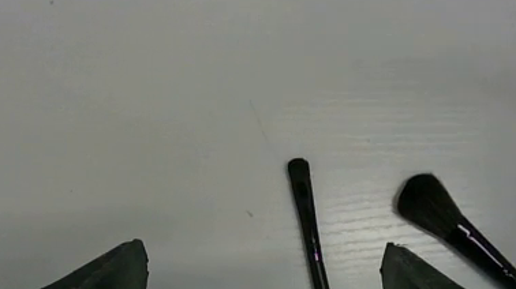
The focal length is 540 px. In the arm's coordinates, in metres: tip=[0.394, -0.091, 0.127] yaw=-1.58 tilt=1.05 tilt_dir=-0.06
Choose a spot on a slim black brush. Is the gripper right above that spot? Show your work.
Slim black brush: pixel (426, 203)
Going straight down, the gripper lands at: (253, 267)
Offset right in the picture: about 0.086 m
Offset up in the picture: about 0.031 m
Picture right, in the arm's axes = (cos(yaw), sin(yaw)) = (cos(-1.58), sin(-1.58)) = (-0.009, -1.000)
Picture up, in the arm's axes = (-sin(yaw), cos(yaw)) = (1.000, -0.009)
Move = offset right * picture right + offset up * picture up = 0.086 * (-0.009, -1.000) + 0.031 * (1.000, -0.009) = (0.030, -0.086) m
Goal = tip + move = (0.394, -0.091) + (0.030, -0.086) = (0.424, -0.177) m
Length of the move = sqrt(0.030^2 + (-0.086)^2) = 0.091 m
Lined up (within 0.02 m)? 0.091 >= 0.02, so no
